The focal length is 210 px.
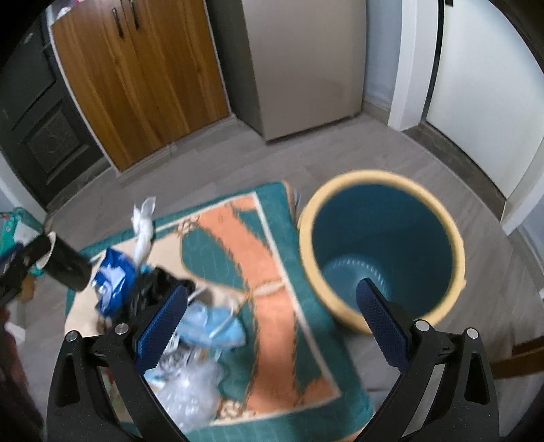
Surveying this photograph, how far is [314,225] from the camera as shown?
11.25 inches

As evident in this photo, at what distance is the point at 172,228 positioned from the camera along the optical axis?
1.109 ft

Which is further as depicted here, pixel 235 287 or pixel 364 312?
pixel 235 287

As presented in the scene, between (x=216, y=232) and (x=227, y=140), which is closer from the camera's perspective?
(x=216, y=232)

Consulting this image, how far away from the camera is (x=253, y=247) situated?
29.7 centimetres

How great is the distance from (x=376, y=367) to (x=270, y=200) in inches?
17.27

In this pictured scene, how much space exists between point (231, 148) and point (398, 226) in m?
0.73

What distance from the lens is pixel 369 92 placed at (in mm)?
860

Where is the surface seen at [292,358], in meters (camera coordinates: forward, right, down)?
(0.206, 0.023, 0.154)

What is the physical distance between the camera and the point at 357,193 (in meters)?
0.33

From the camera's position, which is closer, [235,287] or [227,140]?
[235,287]

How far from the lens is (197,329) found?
17.8 centimetres

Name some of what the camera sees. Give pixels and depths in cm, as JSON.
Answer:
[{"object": "round bin", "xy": [381, 248], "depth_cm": 42.2}, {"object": "light blue cloth", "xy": [218, 326], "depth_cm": 19.5}, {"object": "patterned rug", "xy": [272, 272], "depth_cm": 27.2}]

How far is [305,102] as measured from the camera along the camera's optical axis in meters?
0.73

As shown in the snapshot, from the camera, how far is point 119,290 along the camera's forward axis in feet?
0.69

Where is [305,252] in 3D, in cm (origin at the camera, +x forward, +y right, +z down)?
(25.1, 4.0, 3.4)

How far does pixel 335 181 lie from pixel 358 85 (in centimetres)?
80.6

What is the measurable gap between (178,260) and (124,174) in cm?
78.2
